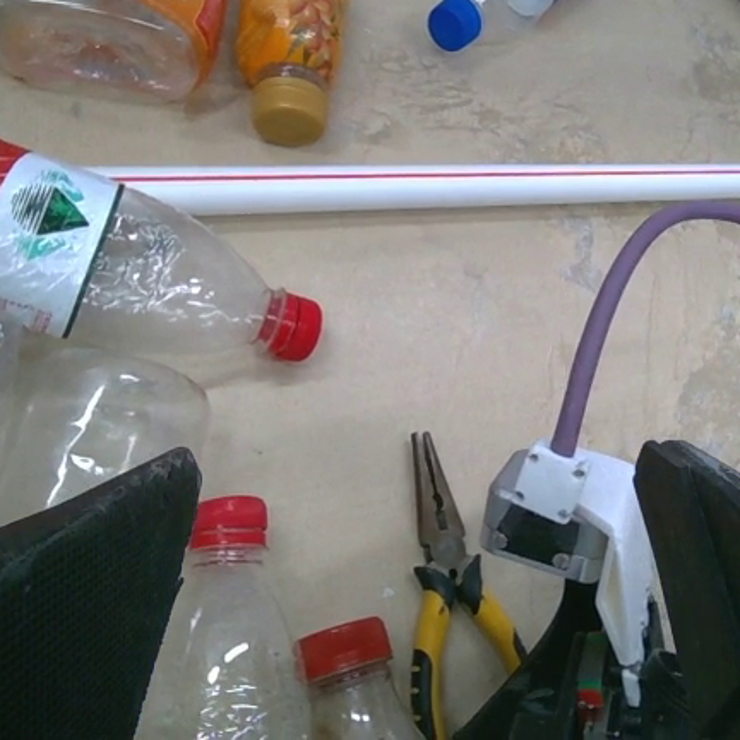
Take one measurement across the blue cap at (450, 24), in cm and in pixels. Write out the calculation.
Actual size ~ 3.5 cm
Opposite edges: (431, 37), (479, 6)
Apparent size = sqrt((479 - 431)**2 + (37 - 6)**2) = 57 px
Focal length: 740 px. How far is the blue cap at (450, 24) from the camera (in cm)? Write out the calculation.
Distance = focal length * actual size / apparent size = 740 * 3.5 / 57 = 45.4 cm
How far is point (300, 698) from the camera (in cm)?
30.1
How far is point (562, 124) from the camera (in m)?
0.51
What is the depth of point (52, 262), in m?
0.29
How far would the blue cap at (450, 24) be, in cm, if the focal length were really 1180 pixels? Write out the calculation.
Distance = focal length * actual size / apparent size = 1180 * 3.5 / 57 = 72.5 cm
